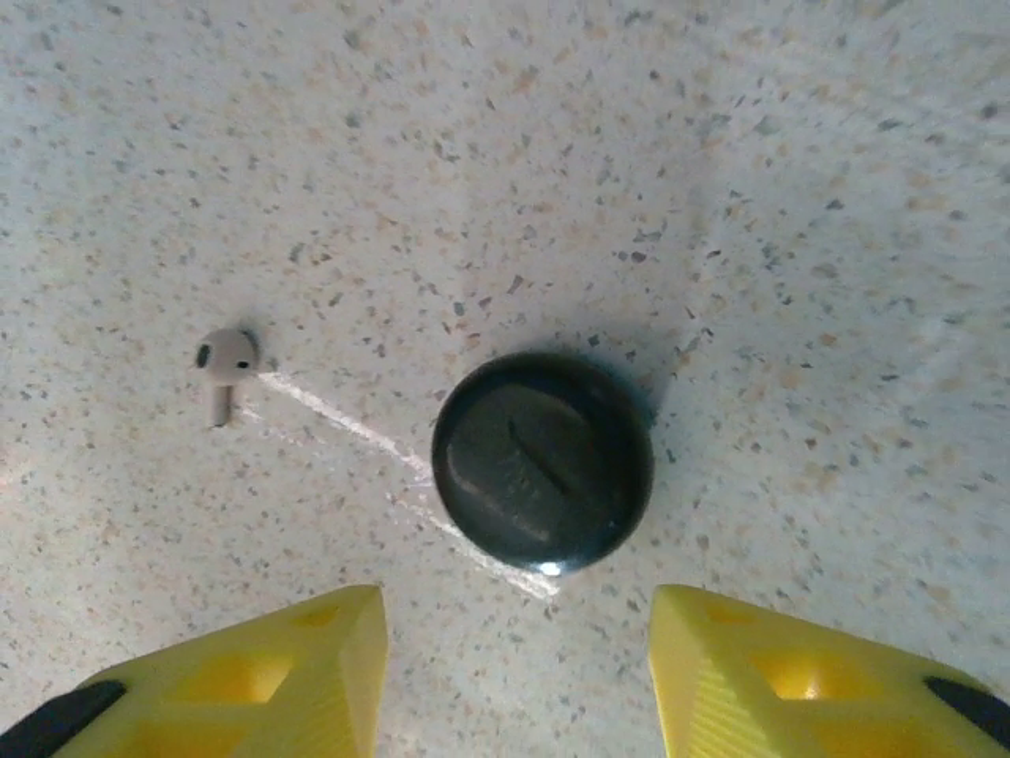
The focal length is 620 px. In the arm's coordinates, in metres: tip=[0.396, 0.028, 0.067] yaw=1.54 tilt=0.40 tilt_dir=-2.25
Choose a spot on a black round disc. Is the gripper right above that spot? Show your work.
Black round disc: pixel (543, 460)
Where the gripper would land: (572, 517)
Offset right in the image ≈ -0.006 m
Offset up in the image ≈ 0.012 m
Image right, in the arm's axes = (cos(yaw), sin(yaw)) = (cos(1.54), sin(1.54)) = (0.031, 1.000)
Image up, in the arm's axes = (-sin(yaw), cos(yaw)) = (-1.000, 0.031)
Move = offset right · image right + offset up · image up = -0.006 · (0.031, 1.000) + 0.012 · (-1.000, 0.031) = (-0.012, -0.006) m
Target = tip + move = (0.396, 0.028) + (-0.012, -0.006) = (0.384, 0.022) m
Length of the move = √((-0.012)² + (-0.006)²) = 0.013 m
Lined up (within 0.02 m)? 0.013 < 0.02, so yes
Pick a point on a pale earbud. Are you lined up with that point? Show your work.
Pale earbud: pixel (224, 367)
Where the gripper would land: (572, 517)
Offset right in the image ≈ -0.096 m
Offset up in the image ≈ 0.024 m
Image right, in the arm's axes = (cos(yaw), sin(yaw)) = (cos(1.54), sin(1.54)) = (0.031, 1.000)
Image up, in the arm's axes = (-sin(yaw), cos(yaw)) = (-1.000, 0.031)
Move = offset right · image right + offset up · image up = -0.096 · (0.031, 1.000) + 0.024 · (-1.000, 0.031) = (-0.027, -0.095) m
Target = tip + move = (0.396, 0.028) + (-0.027, -0.095) = (0.369, -0.067) m
Length of the move = √((-0.027)² + (-0.095)²) = 0.099 m
Lined up (within 0.02 m)? 0.099 ≥ 0.02, so no
